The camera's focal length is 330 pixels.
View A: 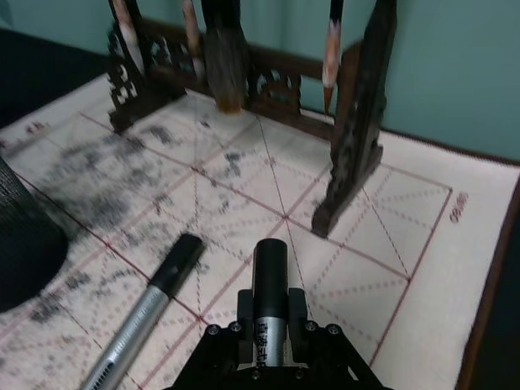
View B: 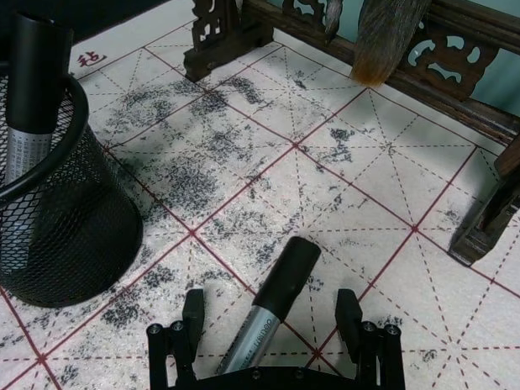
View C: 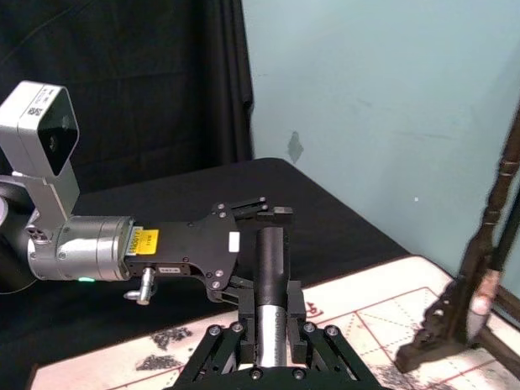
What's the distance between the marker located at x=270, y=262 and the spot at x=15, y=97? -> 18.5 centimeters
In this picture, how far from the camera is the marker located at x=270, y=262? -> 16.5 centimeters
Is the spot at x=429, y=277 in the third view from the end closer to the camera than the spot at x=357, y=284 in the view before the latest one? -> no
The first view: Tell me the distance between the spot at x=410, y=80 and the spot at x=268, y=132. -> 14.0 centimeters
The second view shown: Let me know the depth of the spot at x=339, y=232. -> 20.7 centimeters
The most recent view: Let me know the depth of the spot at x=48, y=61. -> 71.2 centimeters
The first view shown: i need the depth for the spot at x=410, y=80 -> 29.8 centimeters
